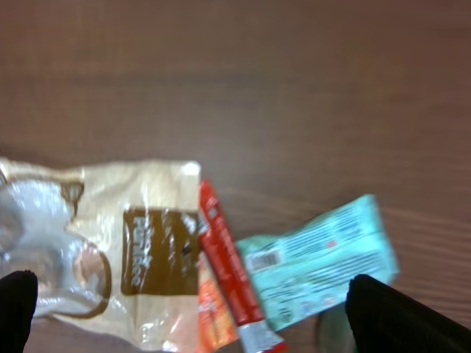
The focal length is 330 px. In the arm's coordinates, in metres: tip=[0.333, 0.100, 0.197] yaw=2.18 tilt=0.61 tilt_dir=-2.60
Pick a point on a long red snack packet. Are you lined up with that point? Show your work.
Long red snack packet: at (238, 292)
Going straight down, the gripper lands at: (184, 251)
Offset right in the image ≈ 0.045 m
Offset up in the image ≈ -0.032 m
Image right, in the arm's axes = (cos(yaw), sin(yaw)) = (cos(2.18), sin(2.18)) = (-0.572, 0.820)
Image up, in the arm's axes = (-sin(yaw), cos(yaw)) = (-0.820, -0.572)
Move = offset right × image right + offset up × image up = 0.045 × (-0.572, 0.820) + (-0.032) × (-0.820, -0.572) = (0.001, 0.055) m
Goal = tip + move = (0.333, 0.100) + (0.001, 0.055) = (0.334, 0.155) m
Length of the move = √(0.001² + 0.055²) = 0.055 m
Lined up (within 0.02 m)? 0.055 ≥ 0.02, so no
